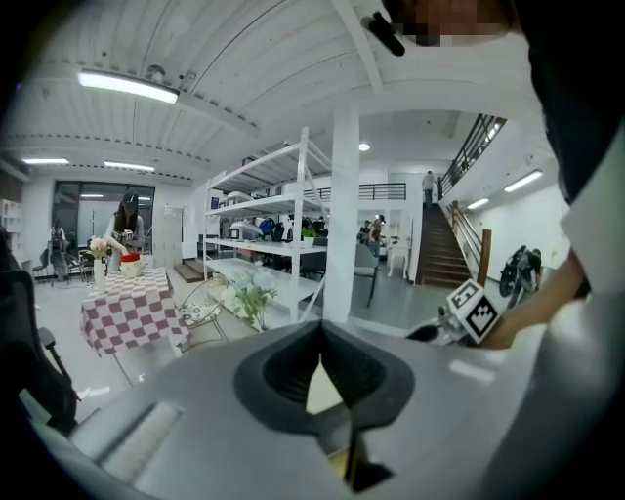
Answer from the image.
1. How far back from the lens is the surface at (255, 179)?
Approximately 69.0in.
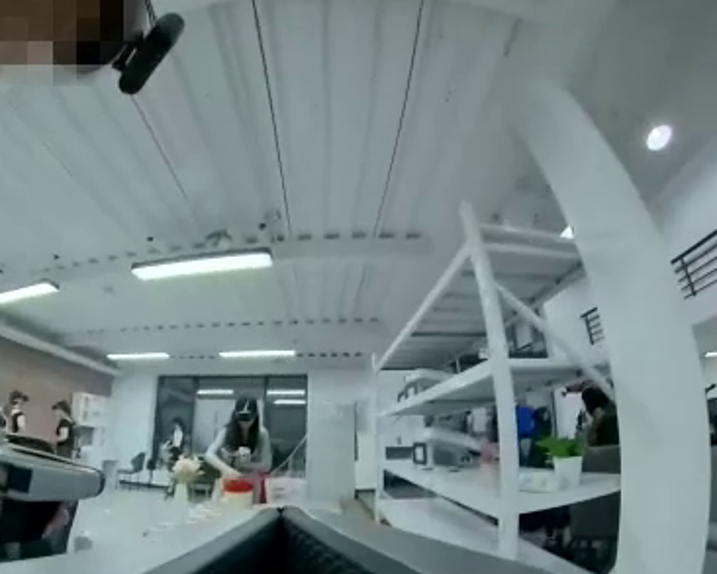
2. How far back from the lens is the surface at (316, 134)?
Approximately 70.0in.
